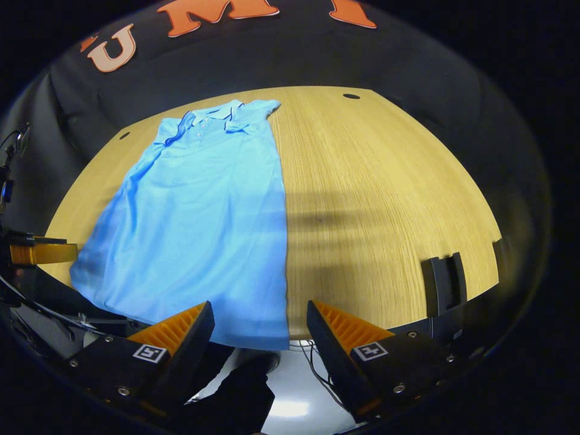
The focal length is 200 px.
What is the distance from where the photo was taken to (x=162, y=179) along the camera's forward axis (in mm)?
263

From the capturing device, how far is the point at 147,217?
8.57 inches

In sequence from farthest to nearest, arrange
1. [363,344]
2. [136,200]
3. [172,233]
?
1. [136,200]
2. [172,233]
3. [363,344]

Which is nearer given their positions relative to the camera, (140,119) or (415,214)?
(415,214)

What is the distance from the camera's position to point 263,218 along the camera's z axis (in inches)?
8.26

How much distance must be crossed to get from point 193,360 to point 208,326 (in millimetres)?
45

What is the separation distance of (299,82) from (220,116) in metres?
0.357

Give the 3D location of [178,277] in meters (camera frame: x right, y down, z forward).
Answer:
(-0.115, 0.072, 0.170)

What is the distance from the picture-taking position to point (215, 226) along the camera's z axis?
20.6 cm

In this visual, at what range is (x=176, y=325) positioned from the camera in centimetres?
8.6

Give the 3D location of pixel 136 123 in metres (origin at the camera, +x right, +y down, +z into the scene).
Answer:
(-0.628, -0.478, 0.538)

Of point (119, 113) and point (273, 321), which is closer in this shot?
point (273, 321)

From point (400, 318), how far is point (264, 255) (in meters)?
0.158

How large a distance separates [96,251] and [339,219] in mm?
359

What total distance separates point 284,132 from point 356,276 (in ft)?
0.950

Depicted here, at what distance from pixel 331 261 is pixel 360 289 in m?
0.042

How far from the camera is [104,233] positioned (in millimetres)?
203

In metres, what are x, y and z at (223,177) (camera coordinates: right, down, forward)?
(-0.091, -0.065, 0.254)

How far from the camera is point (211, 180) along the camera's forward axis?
25.2 cm

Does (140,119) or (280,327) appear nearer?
(280,327)

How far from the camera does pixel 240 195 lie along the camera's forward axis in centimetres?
23.1

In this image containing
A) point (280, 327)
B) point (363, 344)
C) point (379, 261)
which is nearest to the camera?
point (363, 344)

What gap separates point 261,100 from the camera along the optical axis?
0.410 m
